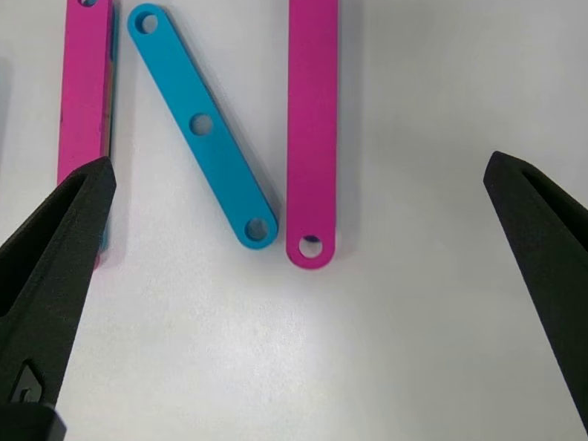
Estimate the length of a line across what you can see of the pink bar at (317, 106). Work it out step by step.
True span ≈ 1.9 cm
Edge pixels: (288, 106), (337, 107)
Span in the image = sqrt((337 - 288)^2 + (107 - 106)^2) = 49 px
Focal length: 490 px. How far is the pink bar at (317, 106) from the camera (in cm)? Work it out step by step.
Distance = focal length * true span / span in the image = 490 * 1.9 / 49 = 19.0 cm
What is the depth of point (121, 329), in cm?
21.2
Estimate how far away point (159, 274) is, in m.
0.21
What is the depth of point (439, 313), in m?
0.20
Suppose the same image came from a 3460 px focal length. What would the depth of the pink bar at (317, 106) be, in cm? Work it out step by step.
Distance = focal length * true span / span in the image = 3460 * 1.9 / 49 = 134.2 cm
